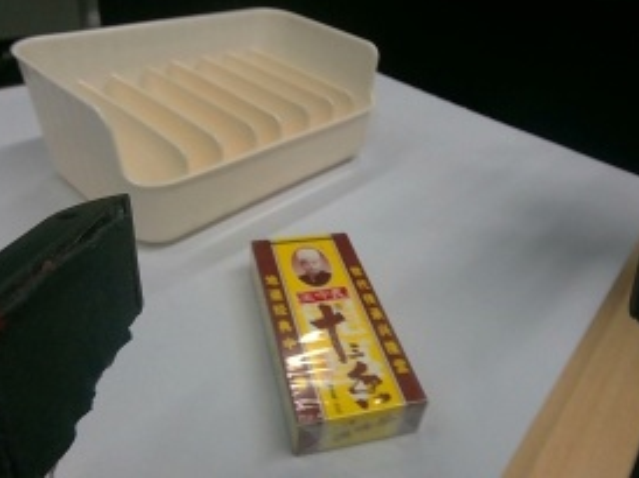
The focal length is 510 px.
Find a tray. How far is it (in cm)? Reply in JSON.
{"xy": [229, 180], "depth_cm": 31.5}
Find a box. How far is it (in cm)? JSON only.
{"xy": [334, 339], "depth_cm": 24.1}
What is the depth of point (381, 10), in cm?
111.6
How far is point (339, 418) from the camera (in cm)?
20.7
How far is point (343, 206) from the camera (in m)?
0.38
